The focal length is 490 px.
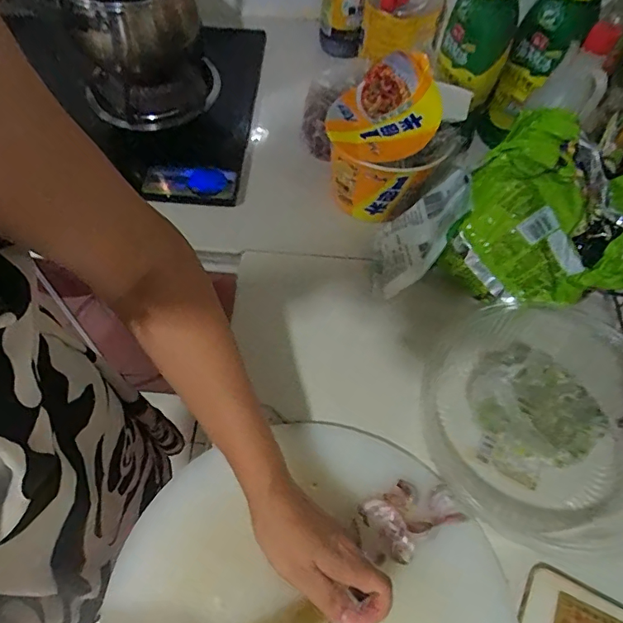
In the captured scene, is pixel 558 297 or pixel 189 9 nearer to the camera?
pixel 558 297

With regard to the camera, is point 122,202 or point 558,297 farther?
point 558,297

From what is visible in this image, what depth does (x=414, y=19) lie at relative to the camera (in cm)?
69.5

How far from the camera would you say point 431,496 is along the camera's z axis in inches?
18.72

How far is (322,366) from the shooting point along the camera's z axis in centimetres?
60.7

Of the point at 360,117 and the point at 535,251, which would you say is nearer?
the point at 535,251

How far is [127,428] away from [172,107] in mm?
474

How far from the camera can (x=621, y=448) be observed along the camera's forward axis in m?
0.53

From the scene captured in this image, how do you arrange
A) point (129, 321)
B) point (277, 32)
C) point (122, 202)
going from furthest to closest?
point (277, 32), point (129, 321), point (122, 202)

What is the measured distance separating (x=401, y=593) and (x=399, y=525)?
0.06 metres

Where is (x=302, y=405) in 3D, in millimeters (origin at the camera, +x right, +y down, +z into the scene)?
(-10, 103, 531)

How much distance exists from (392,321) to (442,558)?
0.27 m

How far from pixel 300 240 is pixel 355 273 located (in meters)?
0.16

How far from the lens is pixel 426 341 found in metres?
0.59

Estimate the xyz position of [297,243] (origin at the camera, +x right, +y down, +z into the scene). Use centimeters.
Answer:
(-2.4, -10.5, 76.3)

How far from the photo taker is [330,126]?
61.8cm

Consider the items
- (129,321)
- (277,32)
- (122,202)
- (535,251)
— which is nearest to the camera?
(122,202)

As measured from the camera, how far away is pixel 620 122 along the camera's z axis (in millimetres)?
603

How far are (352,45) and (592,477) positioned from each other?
27.64 inches

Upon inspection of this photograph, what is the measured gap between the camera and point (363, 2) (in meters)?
0.76

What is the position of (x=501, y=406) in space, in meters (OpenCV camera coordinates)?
(0.179, 0.091, 0.471)

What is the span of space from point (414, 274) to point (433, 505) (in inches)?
10.20

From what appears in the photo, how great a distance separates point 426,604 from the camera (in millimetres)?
437
